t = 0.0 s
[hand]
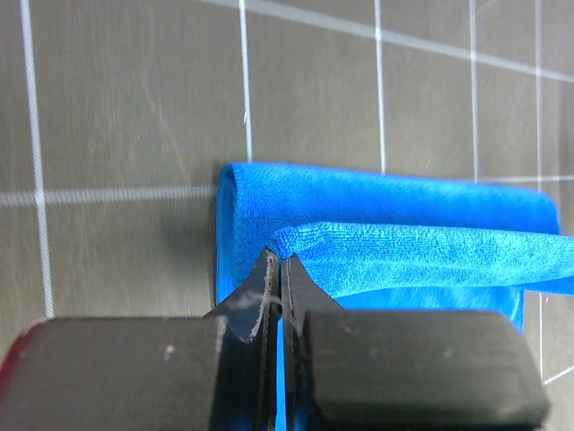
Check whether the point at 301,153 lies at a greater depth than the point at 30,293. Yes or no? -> yes
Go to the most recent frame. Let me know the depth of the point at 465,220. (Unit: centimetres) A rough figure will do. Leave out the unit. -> 26
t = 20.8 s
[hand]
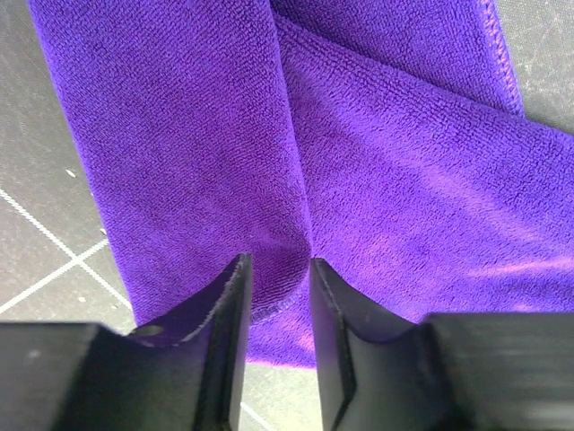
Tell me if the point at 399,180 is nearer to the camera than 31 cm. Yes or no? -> yes
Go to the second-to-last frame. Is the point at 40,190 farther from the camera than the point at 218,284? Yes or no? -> no
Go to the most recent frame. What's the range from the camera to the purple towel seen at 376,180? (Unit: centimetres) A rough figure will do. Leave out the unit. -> 16
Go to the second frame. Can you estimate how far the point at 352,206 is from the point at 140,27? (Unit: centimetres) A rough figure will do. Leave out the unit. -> 11
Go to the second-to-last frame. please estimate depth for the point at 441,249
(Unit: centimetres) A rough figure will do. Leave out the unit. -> 19
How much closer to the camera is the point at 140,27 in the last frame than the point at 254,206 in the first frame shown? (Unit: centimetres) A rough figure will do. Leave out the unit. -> 6
